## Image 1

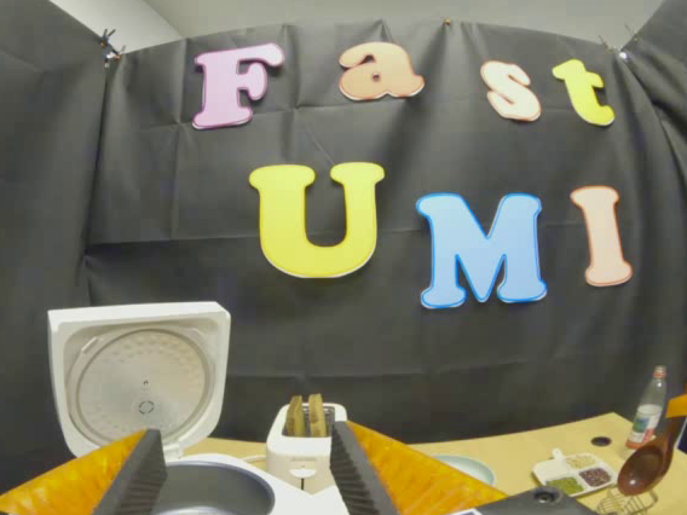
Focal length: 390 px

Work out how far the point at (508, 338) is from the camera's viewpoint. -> Somewhere near 95 centimetres.
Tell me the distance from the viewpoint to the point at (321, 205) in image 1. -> Somewhere near 102 centimetres.
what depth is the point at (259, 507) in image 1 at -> The point at (259, 507) in image 1 sits about 45 centimetres away.
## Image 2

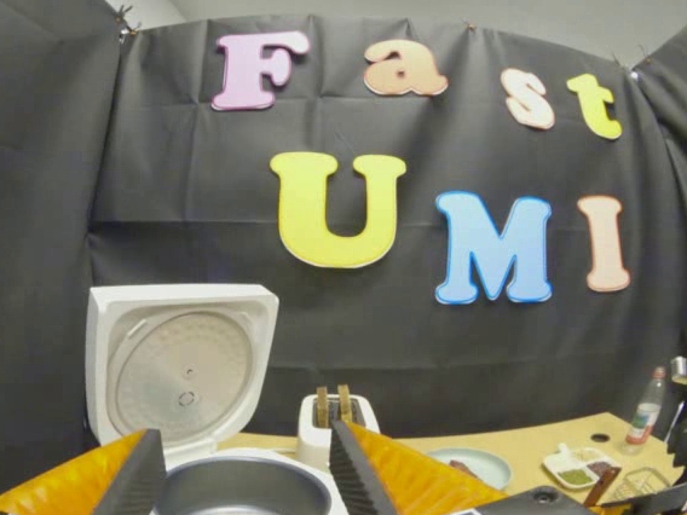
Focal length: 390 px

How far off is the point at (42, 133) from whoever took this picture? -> Close to 74 centimetres.
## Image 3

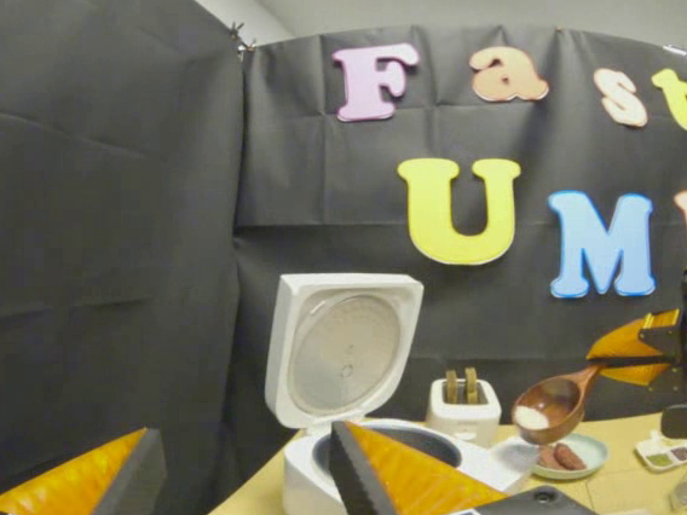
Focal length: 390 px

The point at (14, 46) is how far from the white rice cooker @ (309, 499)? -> I get 108 centimetres.
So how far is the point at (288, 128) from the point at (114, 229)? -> 74 centimetres or so.
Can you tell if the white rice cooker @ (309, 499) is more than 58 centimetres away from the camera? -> No
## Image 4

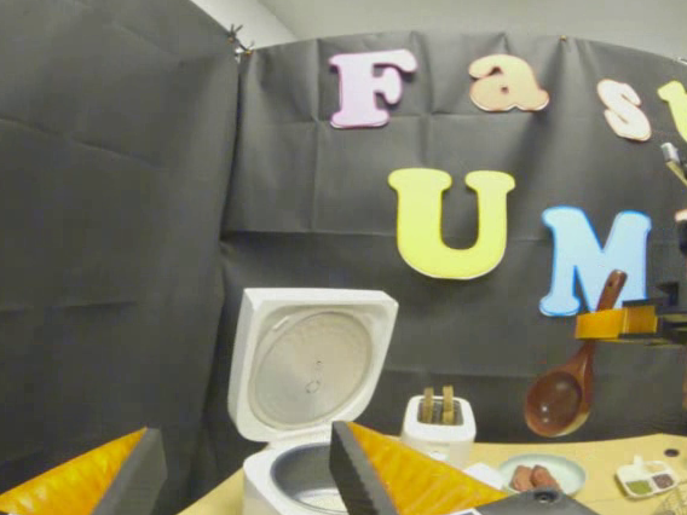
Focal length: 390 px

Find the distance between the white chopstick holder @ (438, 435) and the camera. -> Estimated at 62 centimetres.
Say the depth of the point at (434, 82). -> Estimated at 114 centimetres.
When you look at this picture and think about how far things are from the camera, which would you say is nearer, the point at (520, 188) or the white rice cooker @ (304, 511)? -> The closer one is the white rice cooker @ (304, 511).
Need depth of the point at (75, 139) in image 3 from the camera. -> That's 66 centimetres.
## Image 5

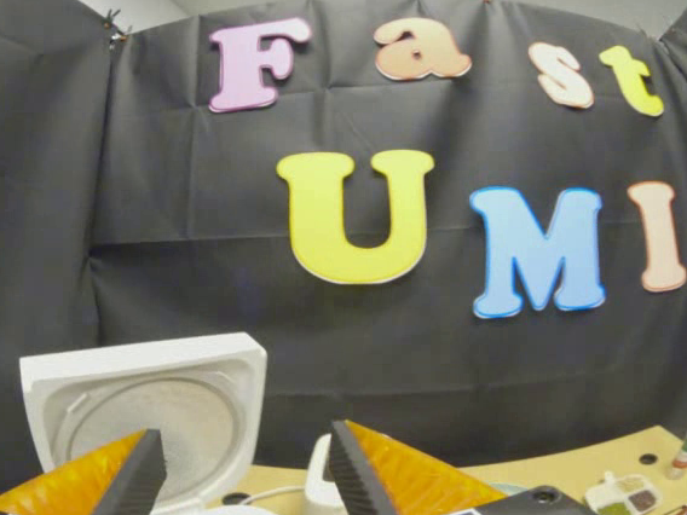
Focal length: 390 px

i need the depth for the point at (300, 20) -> 96 centimetres from the camera.
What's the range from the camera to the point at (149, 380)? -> Somewhere near 31 centimetres.
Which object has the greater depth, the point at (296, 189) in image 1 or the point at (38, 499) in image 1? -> The point at (296, 189) in image 1, it's more distant.
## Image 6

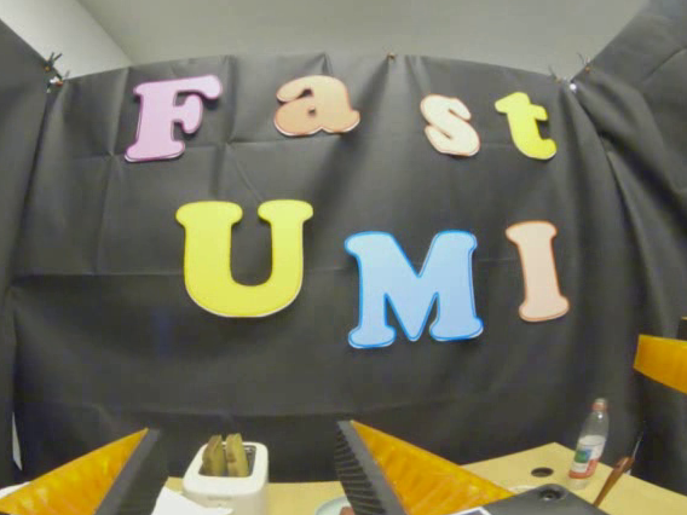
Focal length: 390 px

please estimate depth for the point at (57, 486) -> Roughly 7 centimetres from the viewpoint.
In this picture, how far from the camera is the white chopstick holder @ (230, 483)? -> I'd estimate 50 centimetres.
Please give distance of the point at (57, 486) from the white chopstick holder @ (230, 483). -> It's about 54 centimetres.
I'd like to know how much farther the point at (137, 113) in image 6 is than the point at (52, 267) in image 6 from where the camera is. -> Approximately 16 centimetres.
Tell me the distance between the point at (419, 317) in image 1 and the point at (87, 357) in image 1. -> Roughly 78 centimetres.
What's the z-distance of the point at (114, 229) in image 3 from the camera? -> Somewhere near 78 centimetres.
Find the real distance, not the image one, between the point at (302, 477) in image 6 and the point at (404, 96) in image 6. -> I'd say 131 centimetres.
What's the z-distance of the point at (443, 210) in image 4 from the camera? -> Around 108 centimetres.
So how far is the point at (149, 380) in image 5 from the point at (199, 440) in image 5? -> They're about 14 centimetres apart.
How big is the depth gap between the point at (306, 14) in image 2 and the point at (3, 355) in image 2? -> The gap is 51 centimetres.
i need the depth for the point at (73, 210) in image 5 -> 84 centimetres, roughly.
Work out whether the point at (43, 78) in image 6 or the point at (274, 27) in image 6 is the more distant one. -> The point at (274, 27) in image 6 is more distant.
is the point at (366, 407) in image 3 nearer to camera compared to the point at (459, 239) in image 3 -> Yes
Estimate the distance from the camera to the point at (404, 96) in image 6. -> Maybe 116 centimetres.
